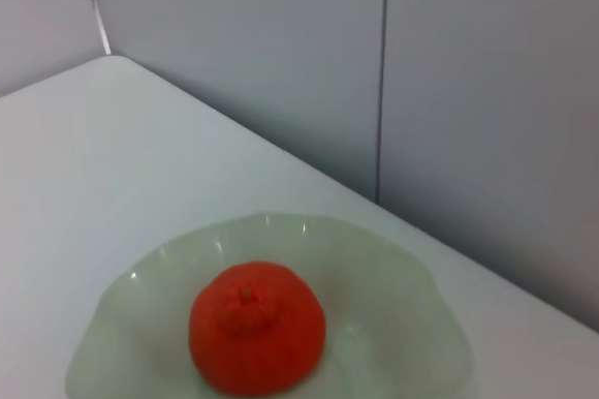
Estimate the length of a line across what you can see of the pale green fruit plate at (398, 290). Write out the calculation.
True span ≈ 23.3 cm
Opposite edges: (80, 345), (467, 345)
Span in pixels = 467 − 80 = 387 px
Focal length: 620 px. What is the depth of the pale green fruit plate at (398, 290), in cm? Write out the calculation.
Distance = focal length × true span ÷ span in pixels = 620 × 23.3 ÷ 387 = 37.3 cm
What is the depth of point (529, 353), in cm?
39.0
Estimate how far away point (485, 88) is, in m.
0.387
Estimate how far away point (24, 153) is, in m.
0.591
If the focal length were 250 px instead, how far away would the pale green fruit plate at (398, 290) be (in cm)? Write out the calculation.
Distance = focal length × true span ÷ span in pixels = 250 × 23.3 ÷ 387 = 15.1 cm
